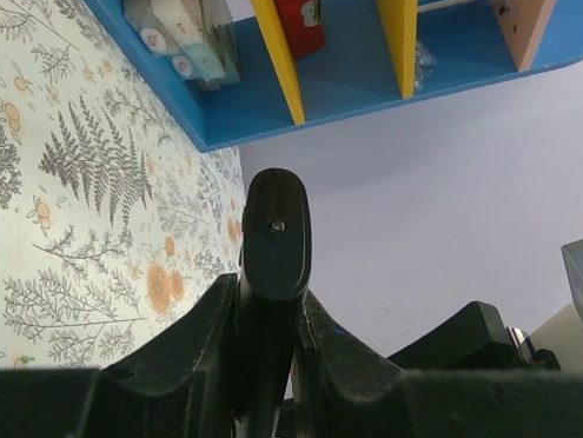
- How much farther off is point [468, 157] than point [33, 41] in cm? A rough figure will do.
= 50
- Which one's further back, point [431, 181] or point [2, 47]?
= point [431, 181]
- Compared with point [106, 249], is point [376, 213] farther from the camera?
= yes
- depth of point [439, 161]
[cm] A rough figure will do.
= 81
